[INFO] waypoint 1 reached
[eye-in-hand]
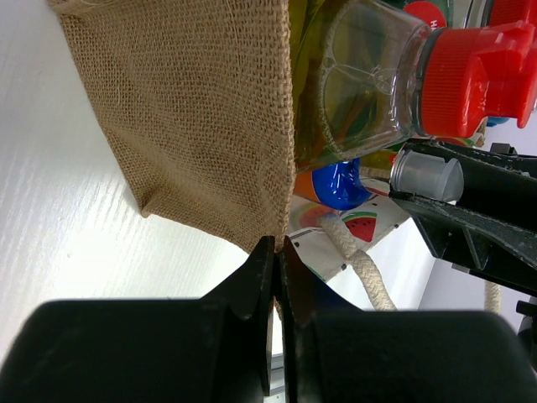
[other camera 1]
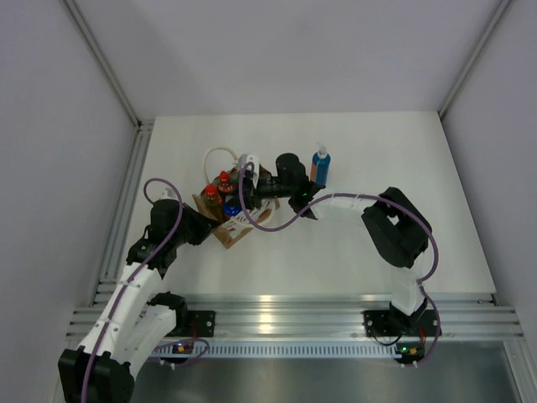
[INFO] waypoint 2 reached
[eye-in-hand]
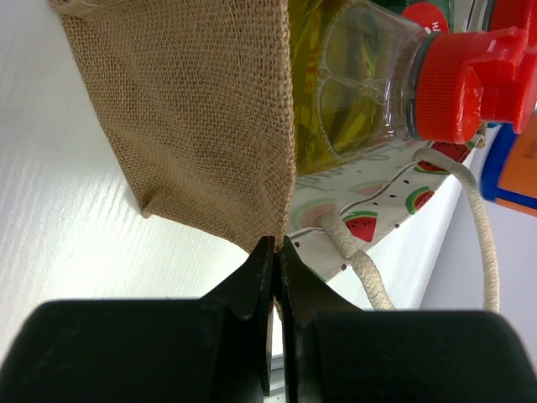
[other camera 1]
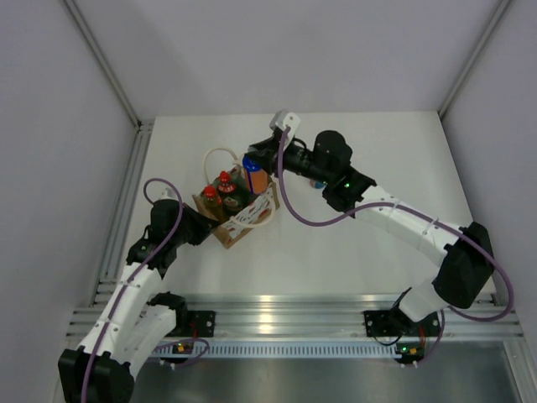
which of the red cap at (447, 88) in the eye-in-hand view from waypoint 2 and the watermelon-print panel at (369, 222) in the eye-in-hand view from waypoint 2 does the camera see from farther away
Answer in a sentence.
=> The more distant is the watermelon-print panel.
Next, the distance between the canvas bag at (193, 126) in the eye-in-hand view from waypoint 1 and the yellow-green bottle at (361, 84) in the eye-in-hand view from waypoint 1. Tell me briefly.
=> Around 72 millimeters.
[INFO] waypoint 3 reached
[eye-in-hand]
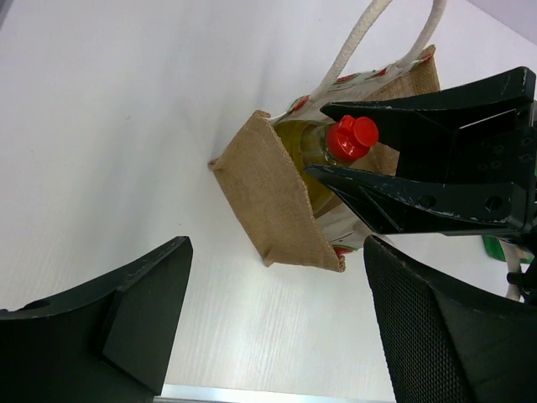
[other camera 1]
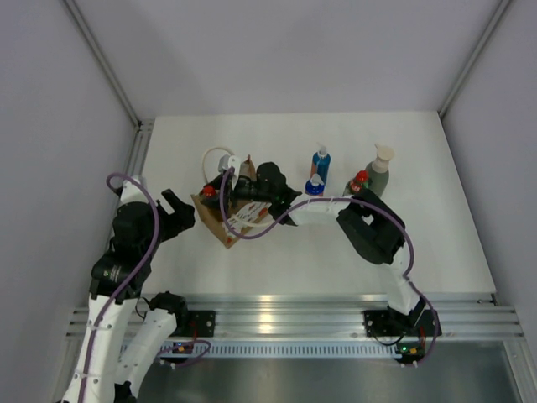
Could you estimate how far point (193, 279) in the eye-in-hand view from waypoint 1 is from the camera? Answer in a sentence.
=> I'd say 279 millimeters.
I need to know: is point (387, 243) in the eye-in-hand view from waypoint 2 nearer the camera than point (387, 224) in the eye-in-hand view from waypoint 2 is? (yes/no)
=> No.
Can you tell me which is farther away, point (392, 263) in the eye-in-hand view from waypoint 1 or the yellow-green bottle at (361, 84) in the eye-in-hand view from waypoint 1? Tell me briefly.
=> Looks like point (392, 263) in the eye-in-hand view from waypoint 1.
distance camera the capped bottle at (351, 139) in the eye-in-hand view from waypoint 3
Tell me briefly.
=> 219 millimeters.
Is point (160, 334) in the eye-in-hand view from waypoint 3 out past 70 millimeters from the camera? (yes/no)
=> Yes.
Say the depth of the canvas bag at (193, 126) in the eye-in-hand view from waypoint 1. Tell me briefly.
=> 134 millimeters.
